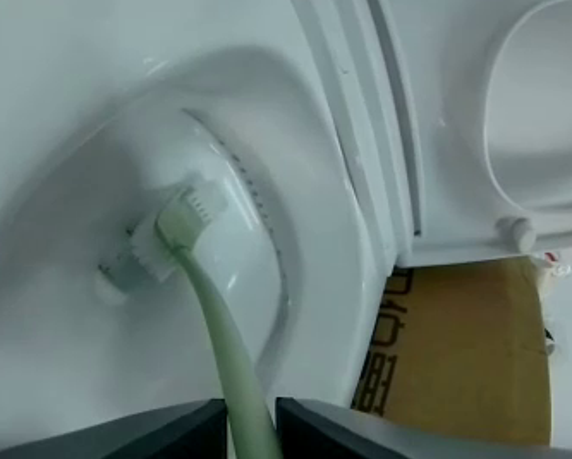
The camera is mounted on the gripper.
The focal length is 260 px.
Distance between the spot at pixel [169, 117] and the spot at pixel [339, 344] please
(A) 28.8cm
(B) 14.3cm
(A)

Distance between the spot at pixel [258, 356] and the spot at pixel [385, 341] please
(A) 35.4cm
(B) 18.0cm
(B)

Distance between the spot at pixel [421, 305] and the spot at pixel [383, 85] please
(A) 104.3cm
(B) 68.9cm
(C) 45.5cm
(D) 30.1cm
(D)

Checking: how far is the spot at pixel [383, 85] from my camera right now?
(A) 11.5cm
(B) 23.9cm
(B)

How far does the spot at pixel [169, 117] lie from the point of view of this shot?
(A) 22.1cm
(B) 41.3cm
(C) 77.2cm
(A)

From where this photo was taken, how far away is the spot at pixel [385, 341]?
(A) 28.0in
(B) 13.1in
(B)

